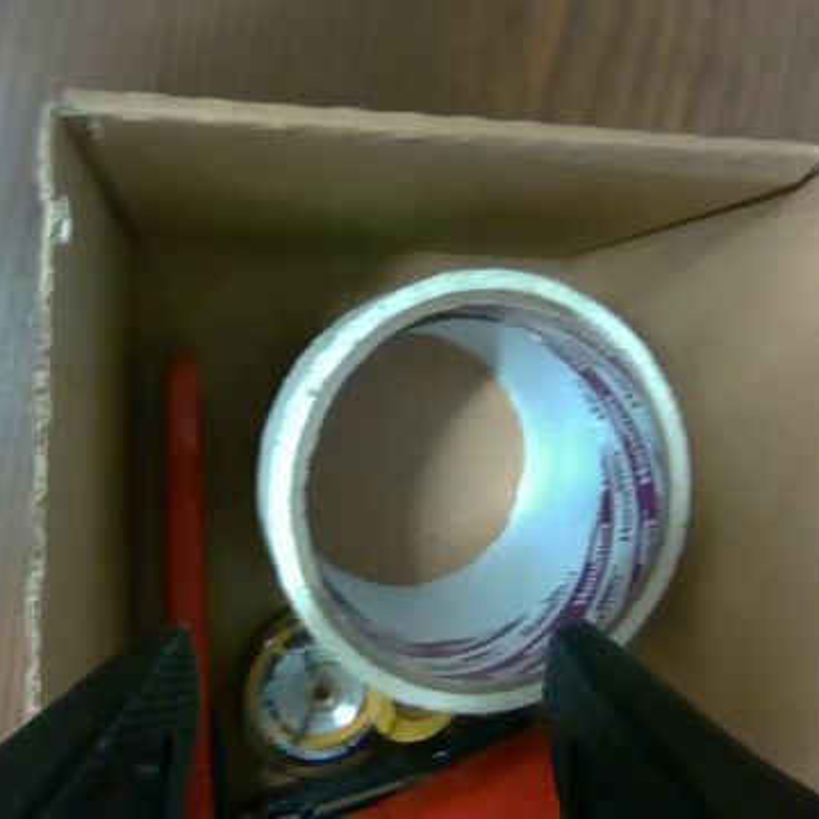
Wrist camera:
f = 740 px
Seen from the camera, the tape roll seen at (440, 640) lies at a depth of 18.3 cm.
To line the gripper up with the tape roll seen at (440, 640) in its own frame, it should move 1.7 cm to the right and 5.7 cm down.
